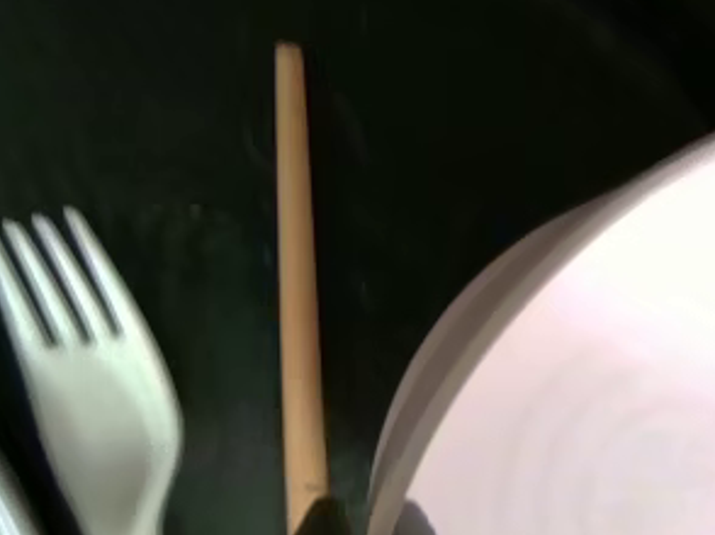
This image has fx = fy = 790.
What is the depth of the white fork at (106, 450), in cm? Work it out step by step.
Actual size: about 2.4 cm
Opposite edges: (53, 468), (178, 427)
Apparent size = sqrt((178 - 53)^2 + (468 - 427)^2) = 132 px
Depth = focal length * actual size / apparent size = 790 * 2.4 / 132 = 14.4 cm
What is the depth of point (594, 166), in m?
0.14
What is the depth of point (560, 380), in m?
0.12
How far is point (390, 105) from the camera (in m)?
0.14
